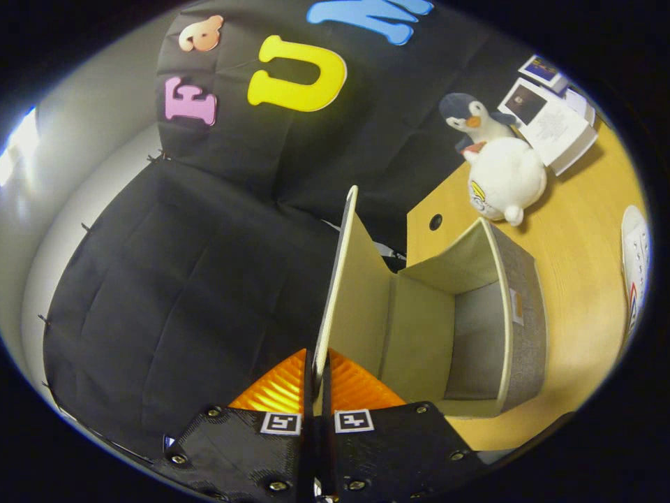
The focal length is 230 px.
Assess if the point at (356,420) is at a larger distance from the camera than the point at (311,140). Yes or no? no
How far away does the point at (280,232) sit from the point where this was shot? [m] roughly 0.932 m
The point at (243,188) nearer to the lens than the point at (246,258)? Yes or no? no
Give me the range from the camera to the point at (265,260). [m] roughly 0.860 m
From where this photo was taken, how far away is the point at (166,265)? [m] roughly 0.694 m
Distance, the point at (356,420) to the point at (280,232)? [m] roughly 0.917 m
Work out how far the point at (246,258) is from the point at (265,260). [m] roughly 0.077 m
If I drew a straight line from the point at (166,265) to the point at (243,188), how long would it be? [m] roughly 0.521 m
